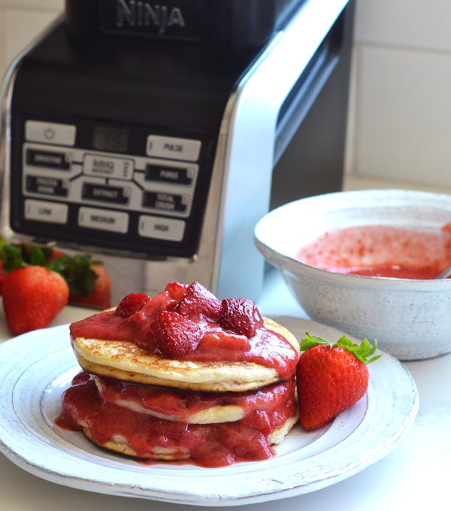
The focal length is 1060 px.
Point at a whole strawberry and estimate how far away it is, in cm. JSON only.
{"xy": [331, 378], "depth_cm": 49.4}
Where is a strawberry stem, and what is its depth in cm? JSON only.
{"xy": [345, 344], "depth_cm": 51.2}
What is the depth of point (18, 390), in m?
0.51
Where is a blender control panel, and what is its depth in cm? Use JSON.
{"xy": [110, 185], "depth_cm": 61.7}
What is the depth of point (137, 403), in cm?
48.1
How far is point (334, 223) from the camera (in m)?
0.65
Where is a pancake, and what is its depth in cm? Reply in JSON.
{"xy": [174, 370], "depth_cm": 46.7}
